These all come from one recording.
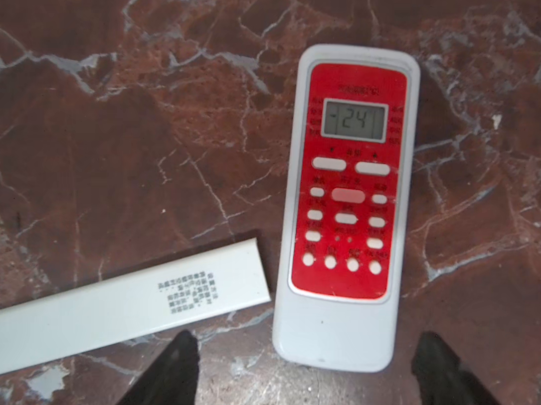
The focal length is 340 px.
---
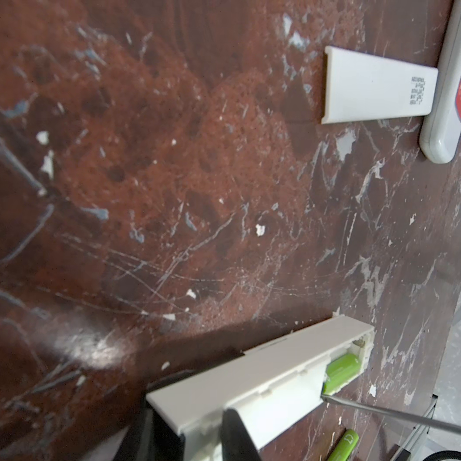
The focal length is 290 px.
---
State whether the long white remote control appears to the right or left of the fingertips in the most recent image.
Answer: Right.
